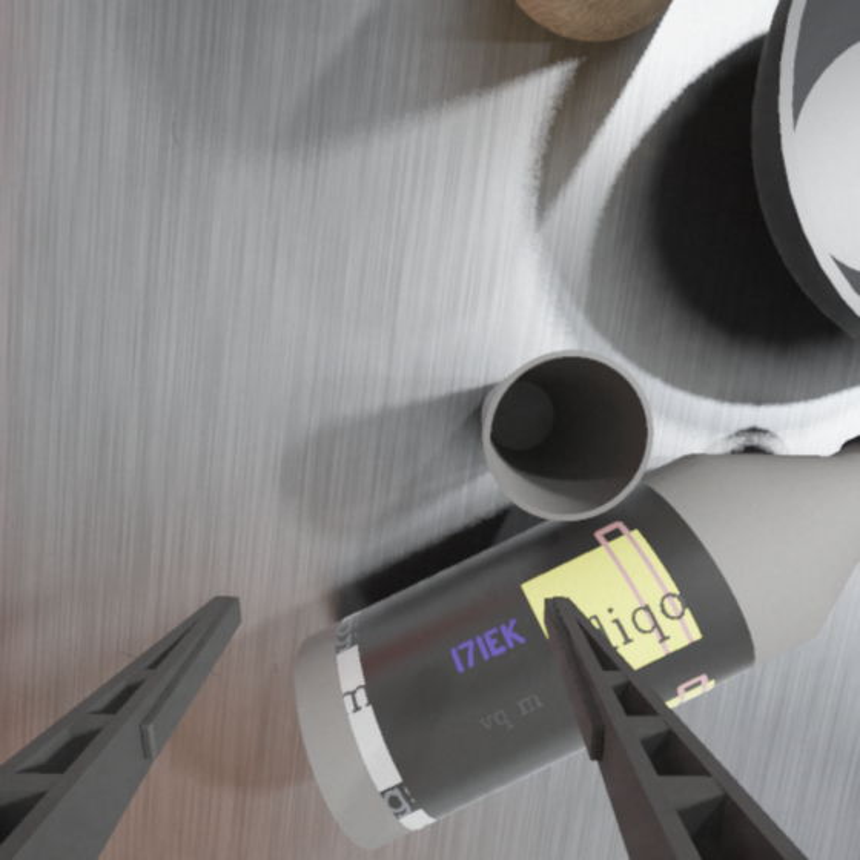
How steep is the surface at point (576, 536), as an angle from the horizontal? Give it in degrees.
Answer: 71
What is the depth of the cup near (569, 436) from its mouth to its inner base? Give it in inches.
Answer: 2.5
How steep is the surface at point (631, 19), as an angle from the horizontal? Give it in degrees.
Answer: 82
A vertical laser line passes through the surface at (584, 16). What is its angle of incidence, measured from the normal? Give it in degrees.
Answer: 83
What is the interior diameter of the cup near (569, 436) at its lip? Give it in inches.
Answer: 1.7
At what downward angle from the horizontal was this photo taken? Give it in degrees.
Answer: 83
